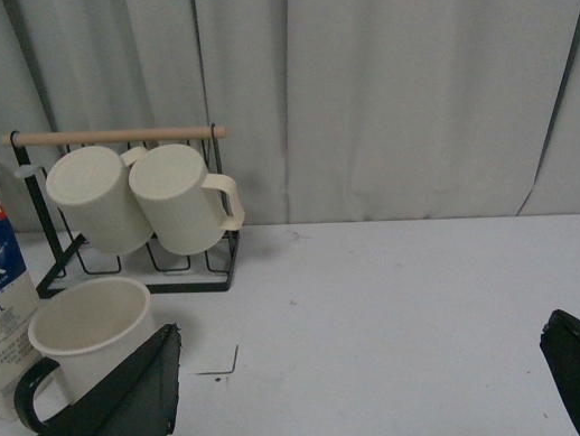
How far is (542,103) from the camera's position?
52.9 cm

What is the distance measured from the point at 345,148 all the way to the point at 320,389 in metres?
0.30

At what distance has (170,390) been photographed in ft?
0.31

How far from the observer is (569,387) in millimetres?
88

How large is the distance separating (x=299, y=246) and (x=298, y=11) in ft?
0.95

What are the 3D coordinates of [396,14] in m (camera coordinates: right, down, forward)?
(0.115, -0.220, 0.478)

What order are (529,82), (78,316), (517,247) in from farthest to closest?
(517,247) > (529,82) > (78,316)

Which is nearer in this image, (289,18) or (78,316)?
(78,316)

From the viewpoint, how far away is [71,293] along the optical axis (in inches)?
15.75

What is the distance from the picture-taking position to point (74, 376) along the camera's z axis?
344 mm

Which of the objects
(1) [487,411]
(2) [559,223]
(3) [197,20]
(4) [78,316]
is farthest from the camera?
(2) [559,223]

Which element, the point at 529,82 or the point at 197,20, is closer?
the point at 197,20

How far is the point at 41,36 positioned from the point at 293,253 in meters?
0.38

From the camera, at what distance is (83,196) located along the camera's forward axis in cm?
43.0

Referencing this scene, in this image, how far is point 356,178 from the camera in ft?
1.98

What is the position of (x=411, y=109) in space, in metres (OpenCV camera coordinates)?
(0.149, -0.133, 0.541)

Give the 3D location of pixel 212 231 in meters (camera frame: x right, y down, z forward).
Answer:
(-0.084, 0.015, 0.488)

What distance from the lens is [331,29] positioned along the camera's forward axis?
1.583 ft

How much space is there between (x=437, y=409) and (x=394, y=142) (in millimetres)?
326

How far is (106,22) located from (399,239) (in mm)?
438

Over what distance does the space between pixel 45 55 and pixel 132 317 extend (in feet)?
1.05

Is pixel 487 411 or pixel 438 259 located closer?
pixel 487 411

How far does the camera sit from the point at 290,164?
586 mm
